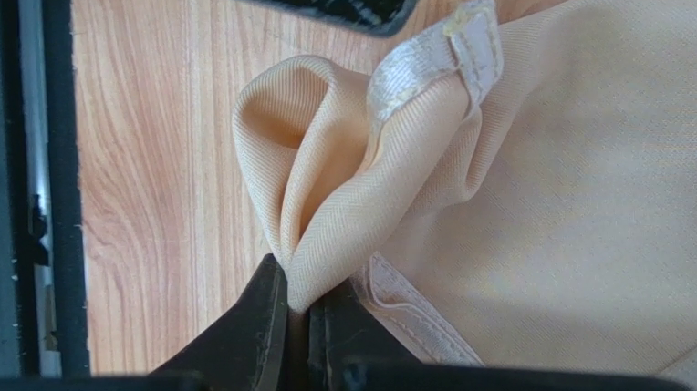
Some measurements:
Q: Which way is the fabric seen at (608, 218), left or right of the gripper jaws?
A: right
